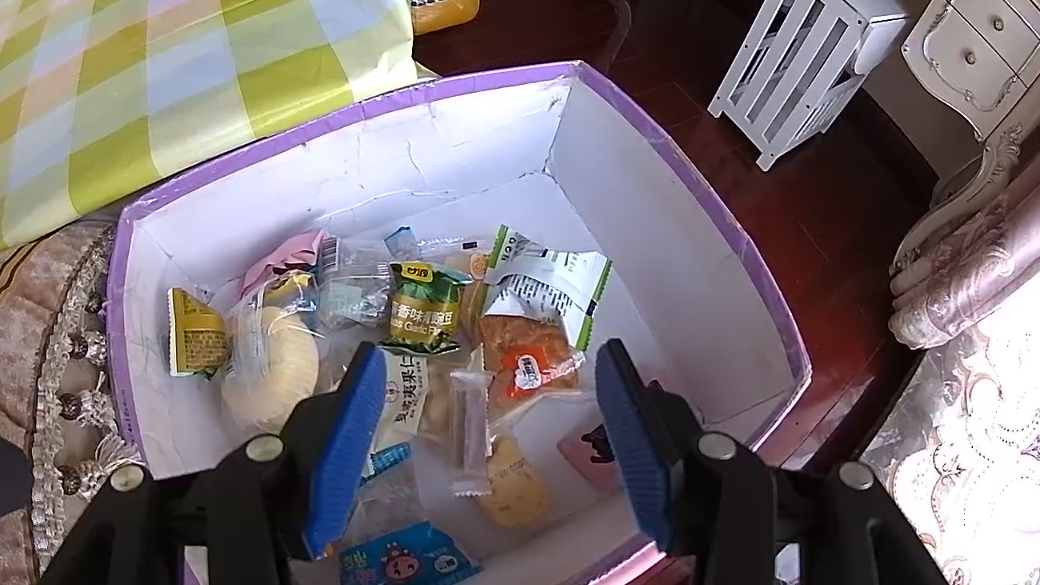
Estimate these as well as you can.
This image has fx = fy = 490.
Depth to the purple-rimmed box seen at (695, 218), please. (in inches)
10.7
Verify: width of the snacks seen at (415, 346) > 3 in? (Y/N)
N
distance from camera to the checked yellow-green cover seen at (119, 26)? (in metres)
0.257
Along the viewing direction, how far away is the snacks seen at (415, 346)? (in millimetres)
276
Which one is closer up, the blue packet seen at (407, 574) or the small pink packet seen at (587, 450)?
blue packet
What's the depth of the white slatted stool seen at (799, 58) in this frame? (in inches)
32.8
